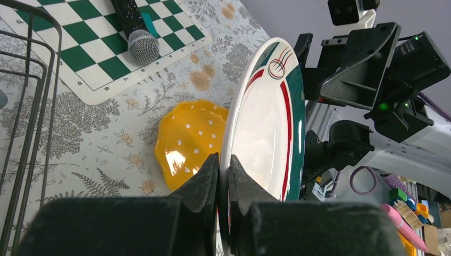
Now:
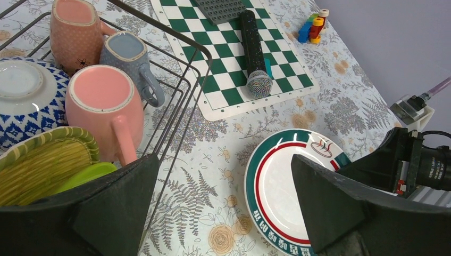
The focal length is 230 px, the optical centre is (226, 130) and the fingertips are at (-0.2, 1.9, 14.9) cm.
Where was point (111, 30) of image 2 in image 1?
out of view
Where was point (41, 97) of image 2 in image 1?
out of view
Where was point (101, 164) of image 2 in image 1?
out of view
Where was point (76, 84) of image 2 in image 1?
out of view
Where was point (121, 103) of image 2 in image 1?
out of view
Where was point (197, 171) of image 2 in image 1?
[96, 169]
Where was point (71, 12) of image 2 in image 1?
out of view
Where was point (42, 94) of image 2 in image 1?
out of view
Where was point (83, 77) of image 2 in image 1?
out of view
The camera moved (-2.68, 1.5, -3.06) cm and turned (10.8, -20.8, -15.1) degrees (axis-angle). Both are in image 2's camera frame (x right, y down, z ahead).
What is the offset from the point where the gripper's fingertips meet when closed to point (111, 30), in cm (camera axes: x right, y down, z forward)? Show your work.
Same point in image 1: out of view, so can't triangulate
Depth by eye ≈ 29.1 cm
Right of the camera ≈ -14.7 cm
Down from the camera ≈ -12.8 cm
Offset = (right, down, depth) - fingertips = (-14.7, -12.8, 29.1) - (-0.2, 1.9, 14.9) = (-14.5, -14.7, 14.2) cm
Between the fingers? no
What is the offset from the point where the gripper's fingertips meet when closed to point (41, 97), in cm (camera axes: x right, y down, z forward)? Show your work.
Same point in image 1: out of view, so can't triangulate
Depth by eye ≈ 24.6 cm
Right of the camera ≈ -20.2 cm
Down from the camera ≈ -3.6 cm
Offset = (right, down, depth) - fingertips = (-20.2, -3.6, 24.6) - (-0.2, 1.9, 14.9) = (-20.0, -5.5, 9.7) cm
Between the fingers? no
